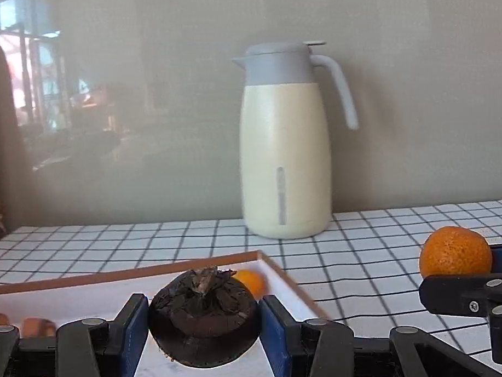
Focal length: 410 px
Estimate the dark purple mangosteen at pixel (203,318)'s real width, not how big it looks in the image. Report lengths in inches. Something like 1.5 in.
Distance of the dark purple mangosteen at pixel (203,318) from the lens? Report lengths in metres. It's 0.137 m away.
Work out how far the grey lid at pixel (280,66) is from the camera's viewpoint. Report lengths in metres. It's about 0.525 m away.
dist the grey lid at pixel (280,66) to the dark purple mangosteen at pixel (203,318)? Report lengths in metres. About 0.461 m apart.
